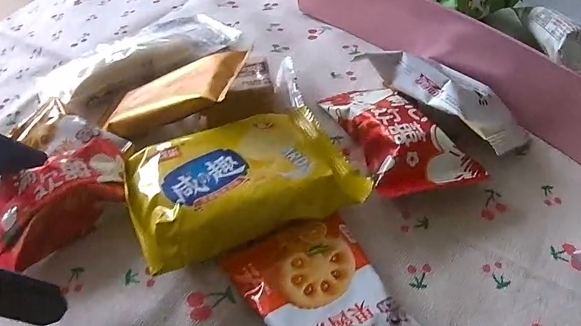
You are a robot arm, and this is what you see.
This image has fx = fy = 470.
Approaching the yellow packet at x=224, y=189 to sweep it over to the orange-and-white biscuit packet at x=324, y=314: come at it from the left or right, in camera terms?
Left
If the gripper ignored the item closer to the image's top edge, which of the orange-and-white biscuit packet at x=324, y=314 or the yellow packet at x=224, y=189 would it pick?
The orange-and-white biscuit packet
